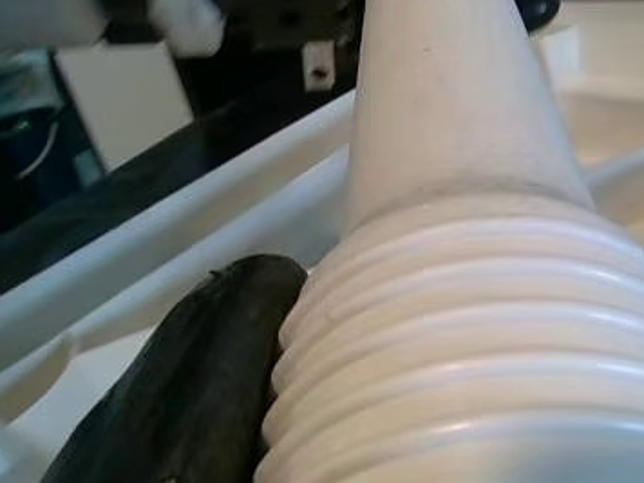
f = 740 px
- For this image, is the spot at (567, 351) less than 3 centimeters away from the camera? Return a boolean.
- False
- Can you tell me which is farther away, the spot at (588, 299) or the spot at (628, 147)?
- The spot at (628, 147)
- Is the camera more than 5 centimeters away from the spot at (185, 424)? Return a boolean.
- True
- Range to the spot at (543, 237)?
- About 6.5 centimeters
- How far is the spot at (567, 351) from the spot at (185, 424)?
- About 3.2 centimeters
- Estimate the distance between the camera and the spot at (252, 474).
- About 6.8 centimeters
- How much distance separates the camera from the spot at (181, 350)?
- About 7.2 centimeters
